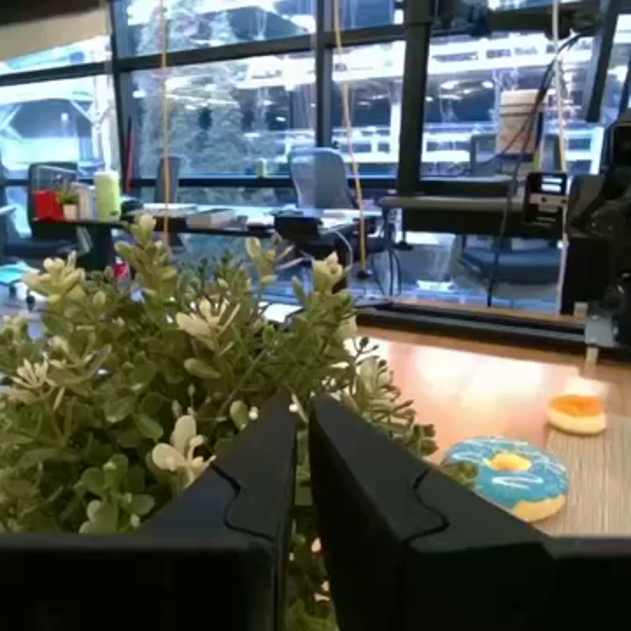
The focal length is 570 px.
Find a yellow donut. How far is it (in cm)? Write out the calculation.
Position in the image: (575, 414)
Edge pixels: (547, 414), (603, 414)
Span in the image = 603 - 547 = 56 px
Actual span ~ 5.2 cm
Depth = focal length * actual span / span in the image = 570 * 5.2 / 56 = 52.9 cm
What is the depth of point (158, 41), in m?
3.69
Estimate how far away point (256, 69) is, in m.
3.52
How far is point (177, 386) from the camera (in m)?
0.18
